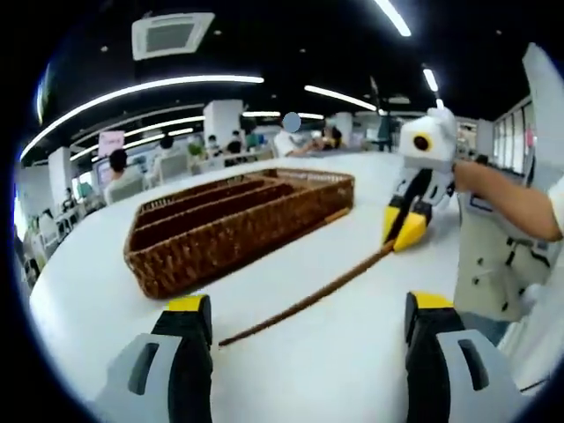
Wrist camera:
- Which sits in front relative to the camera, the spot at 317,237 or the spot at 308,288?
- the spot at 308,288
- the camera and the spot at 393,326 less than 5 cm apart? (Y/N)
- N
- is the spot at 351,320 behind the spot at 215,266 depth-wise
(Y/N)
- N
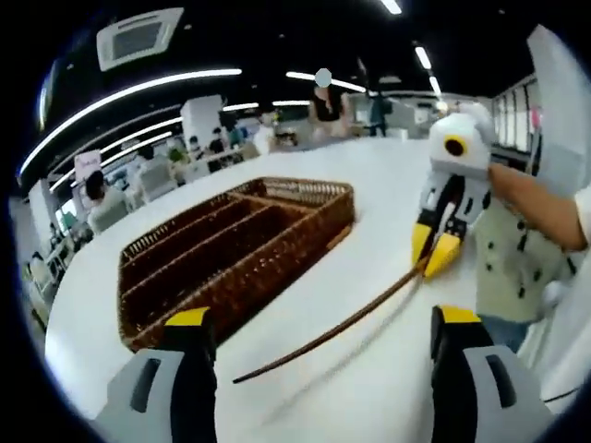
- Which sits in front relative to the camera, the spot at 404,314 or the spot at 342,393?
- the spot at 342,393
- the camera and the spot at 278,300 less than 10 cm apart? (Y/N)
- N
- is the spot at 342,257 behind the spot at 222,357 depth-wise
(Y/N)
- Y
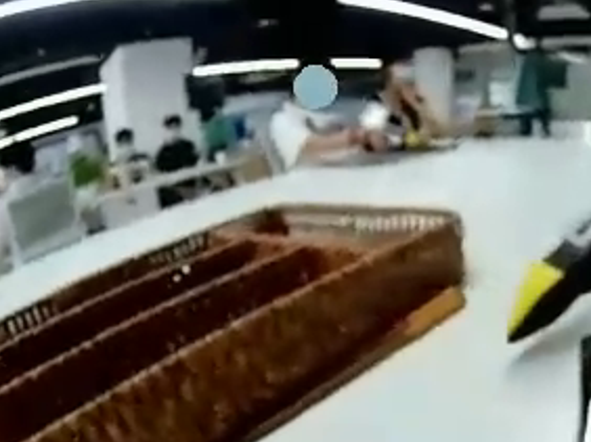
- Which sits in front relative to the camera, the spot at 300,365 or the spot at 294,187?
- the spot at 300,365
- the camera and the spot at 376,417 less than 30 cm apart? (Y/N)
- Y
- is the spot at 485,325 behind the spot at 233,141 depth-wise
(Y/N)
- N
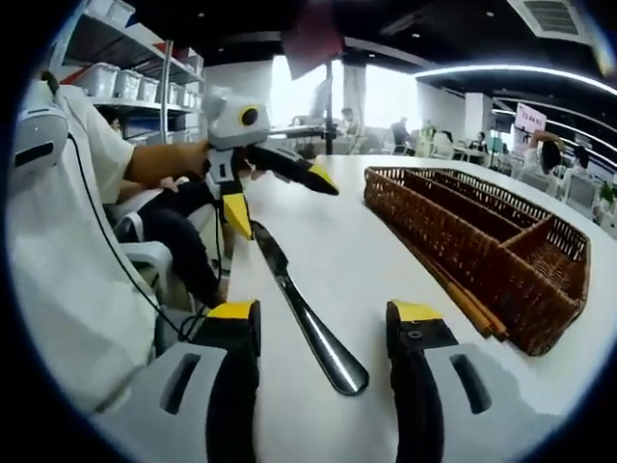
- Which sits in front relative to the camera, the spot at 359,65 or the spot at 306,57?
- the spot at 306,57
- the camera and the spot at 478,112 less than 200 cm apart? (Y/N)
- N
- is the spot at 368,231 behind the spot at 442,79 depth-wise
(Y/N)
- N
